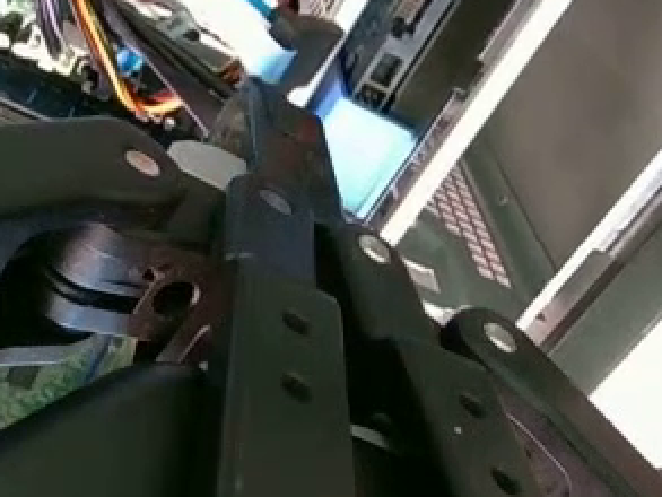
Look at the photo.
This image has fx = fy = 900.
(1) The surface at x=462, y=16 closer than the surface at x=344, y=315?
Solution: no
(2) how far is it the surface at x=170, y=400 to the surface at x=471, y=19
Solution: Around 151 mm.
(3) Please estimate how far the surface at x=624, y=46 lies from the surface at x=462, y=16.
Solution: 99 mm
